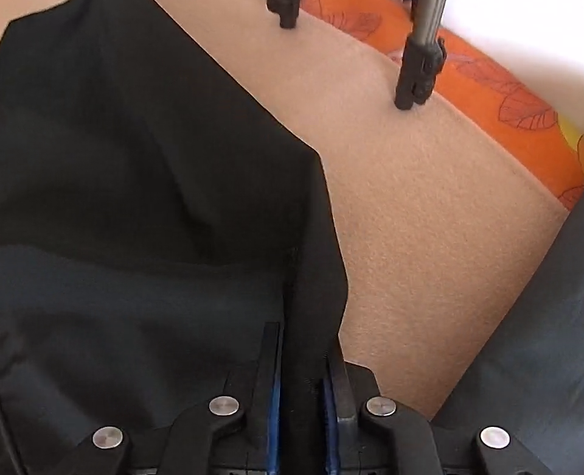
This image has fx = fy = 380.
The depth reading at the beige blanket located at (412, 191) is 187 mm.
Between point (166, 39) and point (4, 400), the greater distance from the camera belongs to point (166, 39).
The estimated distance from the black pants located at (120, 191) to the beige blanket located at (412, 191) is 147 mm.
